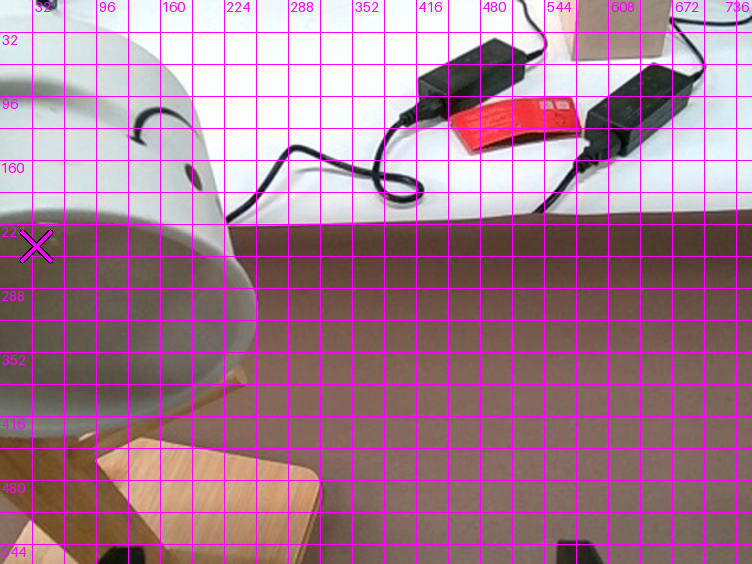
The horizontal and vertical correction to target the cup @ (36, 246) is 3.5 in left and 2.9 in up.
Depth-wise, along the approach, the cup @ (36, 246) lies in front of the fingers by 1.3 in.
